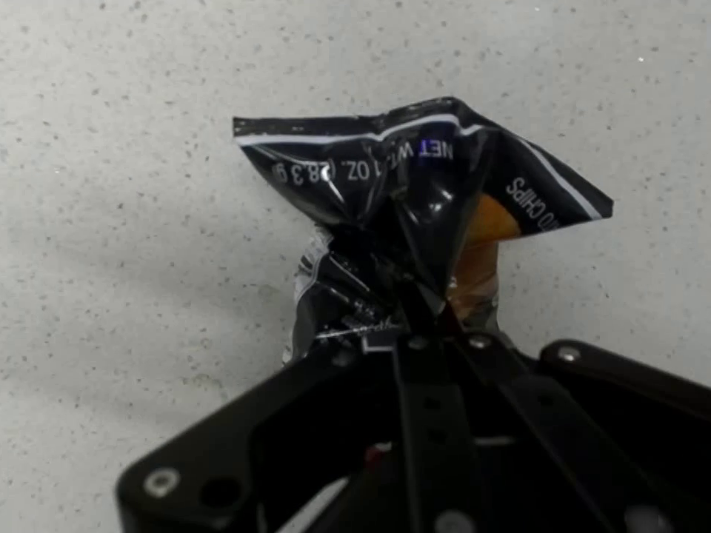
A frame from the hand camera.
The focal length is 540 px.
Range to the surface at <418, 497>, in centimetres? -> 7.5 centimetres or so.
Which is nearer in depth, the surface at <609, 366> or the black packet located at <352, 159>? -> The surface at <609, 366> is closest.
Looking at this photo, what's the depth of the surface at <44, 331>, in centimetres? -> Approximately 25.8 centimetres.
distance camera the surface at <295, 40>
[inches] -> Around 9.2 inches.
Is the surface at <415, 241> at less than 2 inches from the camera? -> no
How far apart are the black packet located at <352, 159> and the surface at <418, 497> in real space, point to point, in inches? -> Just about 3.8 inches.
